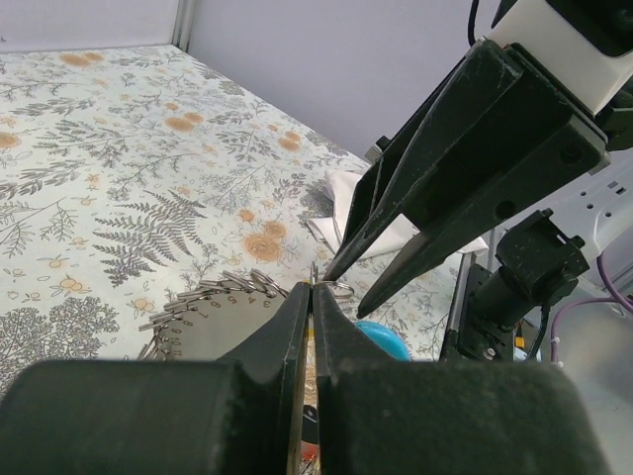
Q: Which object has the greater depth, the spot at pixel (330, 132) or the spot at pixel (468, 214)?
Options: the spot at pixel (330, 132) | the spot at pixel (468, 214)
A: the spot at pixel (330, 132)
Q: Which object has the greater depth, the spot at pixel (246, 22) or the spot at pixel (541, 128)?
Options: the spot at pixel (246, 22) | the spot at pixel (541, 128)
A: the spot at pixel (246, 22)
Q: Which object has the greater depth, the spot at pixel (278, 161) or the spot at pixel (410, 174)?
Options: the spot at pixel (410, 174) | the spot at pixel (278, 161)
A: the spot at pixel (278, 161)
